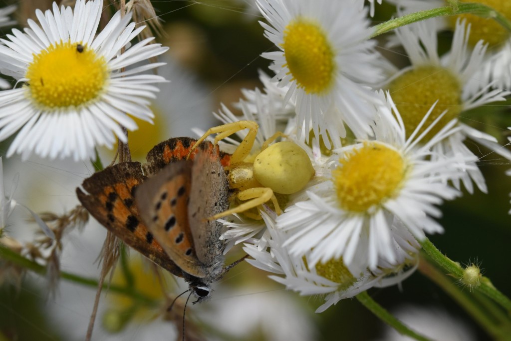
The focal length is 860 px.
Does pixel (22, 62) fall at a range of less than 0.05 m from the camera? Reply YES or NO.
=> NO
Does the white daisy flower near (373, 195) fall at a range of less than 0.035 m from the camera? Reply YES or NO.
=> NO
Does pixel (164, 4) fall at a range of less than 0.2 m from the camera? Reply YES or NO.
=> YES
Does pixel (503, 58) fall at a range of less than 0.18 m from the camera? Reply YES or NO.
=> YES
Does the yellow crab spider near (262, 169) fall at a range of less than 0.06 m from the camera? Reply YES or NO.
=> NO
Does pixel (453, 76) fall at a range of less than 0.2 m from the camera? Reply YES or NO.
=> YES
